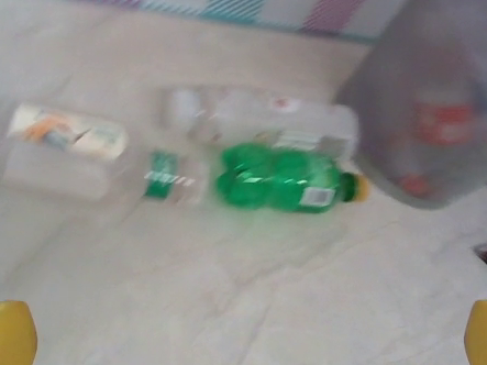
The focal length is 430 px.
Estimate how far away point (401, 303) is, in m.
0.432
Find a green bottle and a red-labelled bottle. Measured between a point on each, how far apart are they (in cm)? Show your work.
Green bottle: pixel (280, 177), depth ≈ 38.3 cm
Red-labelled bottle: pixel (440, 122), depth ≈ 42.8 cm
Gap in the image plane ≈ 17.1 cm
Depth gap = 42.8 - 38.3 = 4.5 cm
Total distance = sqrt(gap in the image plane^2 + depth gap^2) = sqrt(17.1^2 + 4.5^2) = 17.7 cm
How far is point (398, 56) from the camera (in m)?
0.456
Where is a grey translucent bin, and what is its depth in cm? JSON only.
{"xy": [484, 62], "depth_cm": 35.7}
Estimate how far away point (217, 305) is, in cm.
34.6
